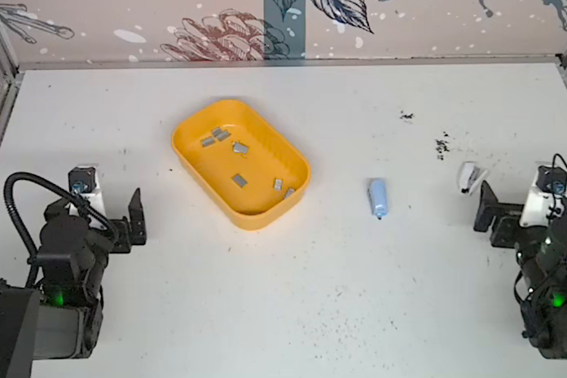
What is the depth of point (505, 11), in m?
1.19
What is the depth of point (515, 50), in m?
1.26
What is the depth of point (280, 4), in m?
1.18
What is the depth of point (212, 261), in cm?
95.5
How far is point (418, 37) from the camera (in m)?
1.24
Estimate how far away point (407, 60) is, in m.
1.27
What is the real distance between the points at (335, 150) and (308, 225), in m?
0.17
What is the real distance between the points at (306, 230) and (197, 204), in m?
0.19
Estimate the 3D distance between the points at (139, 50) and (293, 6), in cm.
34.0
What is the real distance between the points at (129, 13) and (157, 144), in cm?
27.8
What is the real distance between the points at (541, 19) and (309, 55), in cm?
47.4
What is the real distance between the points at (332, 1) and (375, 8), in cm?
8.8
